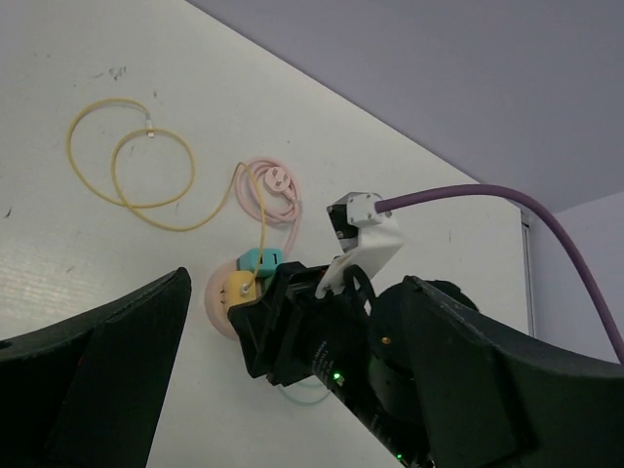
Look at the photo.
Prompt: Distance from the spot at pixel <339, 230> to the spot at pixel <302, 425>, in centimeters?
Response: I'd say 32.7 cm.

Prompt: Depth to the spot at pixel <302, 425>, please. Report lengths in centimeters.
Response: It's 47.9 cm away.

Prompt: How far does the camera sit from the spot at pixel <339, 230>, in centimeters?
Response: About 26.2 cm from the camera.

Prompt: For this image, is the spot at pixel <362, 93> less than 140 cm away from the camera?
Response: yes

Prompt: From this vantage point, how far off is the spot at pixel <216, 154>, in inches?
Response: 20.5 in from the camera.

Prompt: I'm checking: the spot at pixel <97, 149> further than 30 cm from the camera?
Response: yes

